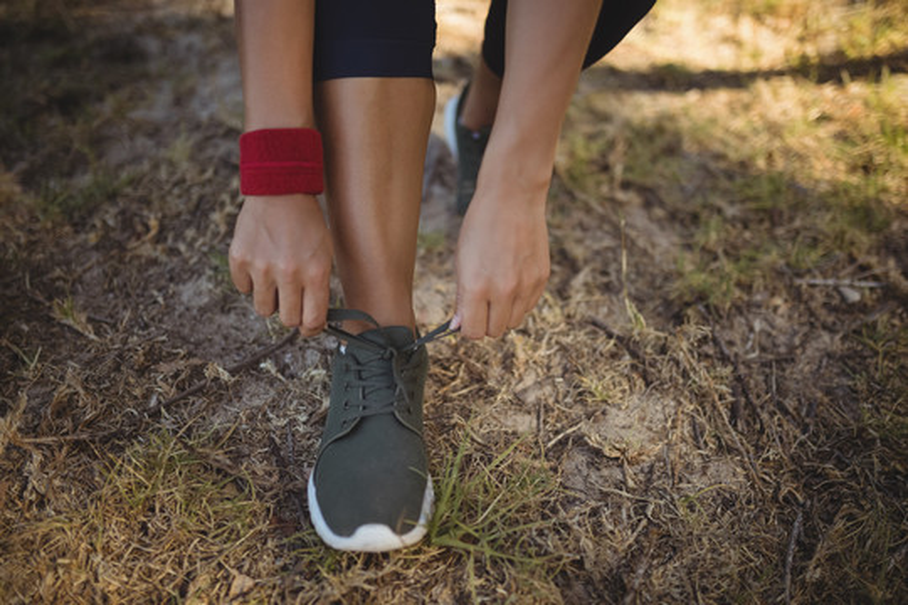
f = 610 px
how wide is the gray sneaker @ (x=374, y=444), more than 12 centimeters? Return a boolean. Answer: False
how far the twig @ (x=163, y=404) from the gray sneaker @ (x=374, y=444)
(in centimeters) Answer: 22.6 centimeters
Need depth of the twig @ (x=163, y=404) from the camera. (in centimeters) Answer: 59.7 centimeters
Is the breadth of the terry cloth wristband @ (x=281, y=162) smaller than 14 centimeters? Return a boolean. Answer: True
Need the twig @ (x=163, y=404)'s length. (in centimeters) Answer: 29.9 centimeters
What's the z-distance of the terry cloth wristband @ (x=281, y=162) from the camera in centimeters? Answer: 48.4 centimeters
